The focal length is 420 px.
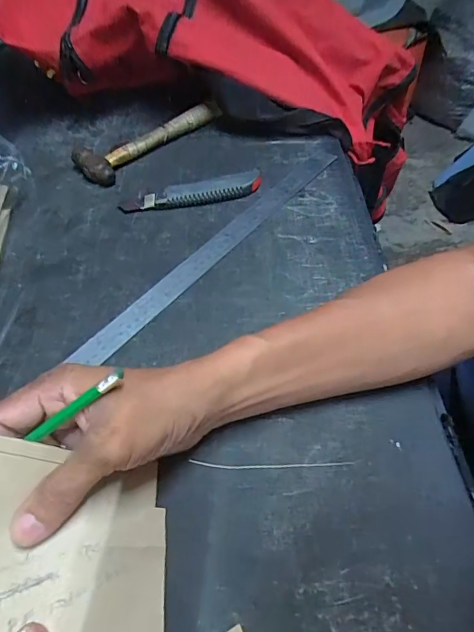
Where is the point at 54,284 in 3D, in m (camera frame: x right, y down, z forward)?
(-0.185, -0.032, 0.427)

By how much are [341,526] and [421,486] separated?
63 mm

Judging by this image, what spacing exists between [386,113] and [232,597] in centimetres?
79.0

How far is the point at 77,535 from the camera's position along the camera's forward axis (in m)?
0.245

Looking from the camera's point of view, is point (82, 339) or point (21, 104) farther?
point (21, 104)

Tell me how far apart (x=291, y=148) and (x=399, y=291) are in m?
0.323

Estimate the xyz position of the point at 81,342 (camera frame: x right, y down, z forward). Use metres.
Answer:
(-0.140, 0.024, 0.380)

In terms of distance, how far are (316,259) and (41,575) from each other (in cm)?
33.9

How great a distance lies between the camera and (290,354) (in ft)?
0.956

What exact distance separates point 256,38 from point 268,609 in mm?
692

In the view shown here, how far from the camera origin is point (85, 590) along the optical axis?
0.234 metres

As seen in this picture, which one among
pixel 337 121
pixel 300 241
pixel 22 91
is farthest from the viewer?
pixel 22 91

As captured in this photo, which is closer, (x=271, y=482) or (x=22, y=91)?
(x=271, y=482)

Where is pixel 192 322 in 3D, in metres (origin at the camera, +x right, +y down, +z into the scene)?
(-0.041, 0.006, 0.381)

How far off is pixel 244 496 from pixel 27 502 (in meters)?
0.133

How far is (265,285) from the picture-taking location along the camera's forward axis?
1.340ft

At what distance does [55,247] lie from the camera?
1.506ft

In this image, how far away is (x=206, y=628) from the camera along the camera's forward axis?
0.239 meters

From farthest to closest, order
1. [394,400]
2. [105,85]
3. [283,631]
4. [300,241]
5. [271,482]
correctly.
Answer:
[105,85] > [300,241] > [394,400] > [271,482] > [283,631]

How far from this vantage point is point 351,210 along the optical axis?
480 millimetres

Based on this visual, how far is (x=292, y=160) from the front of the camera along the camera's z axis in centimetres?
53.7

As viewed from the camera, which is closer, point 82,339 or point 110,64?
point 82,339

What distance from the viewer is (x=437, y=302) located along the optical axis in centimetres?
31.2
